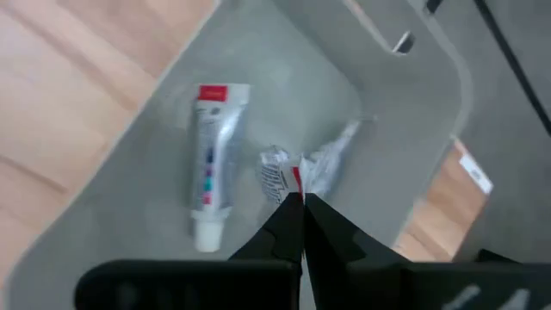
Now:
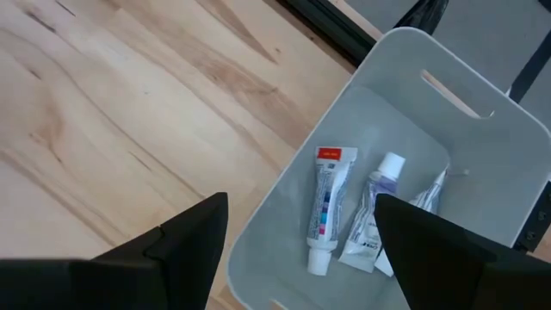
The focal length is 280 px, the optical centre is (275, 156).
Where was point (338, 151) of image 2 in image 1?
[225, 89]
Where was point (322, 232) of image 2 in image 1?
[208, 201]
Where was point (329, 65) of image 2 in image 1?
out of view
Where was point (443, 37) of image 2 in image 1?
out of view
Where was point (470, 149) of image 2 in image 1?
[381, 91]
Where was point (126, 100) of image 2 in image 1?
out of view
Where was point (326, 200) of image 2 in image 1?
[211, 160]
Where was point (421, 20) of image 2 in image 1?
out of view
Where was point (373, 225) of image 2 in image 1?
[270, 184]
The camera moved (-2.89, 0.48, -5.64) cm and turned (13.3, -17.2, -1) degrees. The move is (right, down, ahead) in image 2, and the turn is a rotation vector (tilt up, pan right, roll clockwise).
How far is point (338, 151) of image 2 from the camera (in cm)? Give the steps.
In image 1: (225, 89)
Lens distortion: small
Without the rotation = (225, 89) rotated by (-13.3, 17.2, 1) degrees = (311, 156)
Parallax in x = 311 - 338 = -27 px
Pixels from centre = 311 - 275 = 36 px
Depth = (focal length * move right - pixels from centre * move ahead) / parallax = (280 * (-2.89) - 36 * (-5.64)) / (-27) = (-809.2 - (-203.04)) / (-27) = -606.16 / (-27) = 22.5 cm
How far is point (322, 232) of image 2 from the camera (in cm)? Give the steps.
In image 1: (208, 201)
Lens distortion: small
Without the rotation = (208, 201) rotated by (-13.3, 17.2, 1) degrees = (291, 269)
Parallax in y = 269 - 232 = 37 px
Pixels from centre = 269 - 156 = 113 px
Depth = (focal length * move down - pixels from centre * move ahead) / parallax = (280 * 0.48 - 113 * (-5.64)) / 37 = (134.4 - (-637.32)) / 37 = 771.72 / 37 = 20.9 cm
